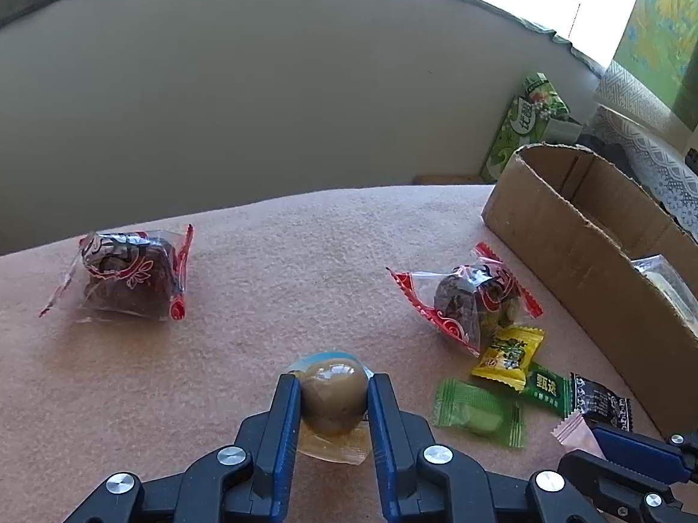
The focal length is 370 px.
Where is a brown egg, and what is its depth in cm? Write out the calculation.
Location: (336, 383)
Opposite edges: (329, 358), (339, 433)
Span in pixels = √((339 − 329)² + (433 − 358)²) = 76 px
True span ≈ 2.6 cm
Distance = focal length × true span ÷ span in pixels = 370 × 2.6 ÷ 76 = 12.7 cm
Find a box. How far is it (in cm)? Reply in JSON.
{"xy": [559, 206], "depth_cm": 18.5}
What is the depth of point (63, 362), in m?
0.131
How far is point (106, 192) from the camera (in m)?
0.518
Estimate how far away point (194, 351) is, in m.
0.152
